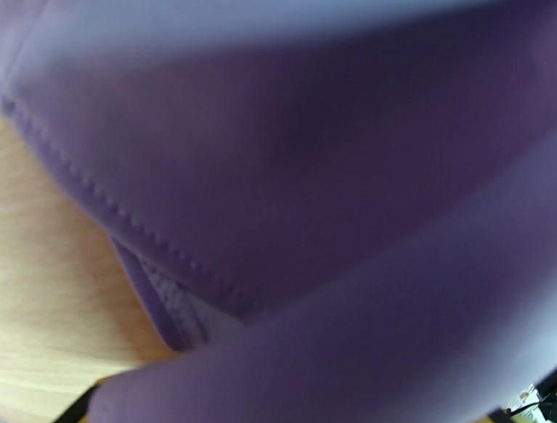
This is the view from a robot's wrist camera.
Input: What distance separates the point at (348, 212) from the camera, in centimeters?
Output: 7.6 centimeters
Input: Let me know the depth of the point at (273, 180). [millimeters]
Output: 69 millimeters
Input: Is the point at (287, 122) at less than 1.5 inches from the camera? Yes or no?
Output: No
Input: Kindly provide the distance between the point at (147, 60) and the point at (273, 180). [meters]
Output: 0.038 meters
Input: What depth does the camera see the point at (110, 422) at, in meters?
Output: 0.046 meters
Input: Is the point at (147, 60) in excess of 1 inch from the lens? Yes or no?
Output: Yes
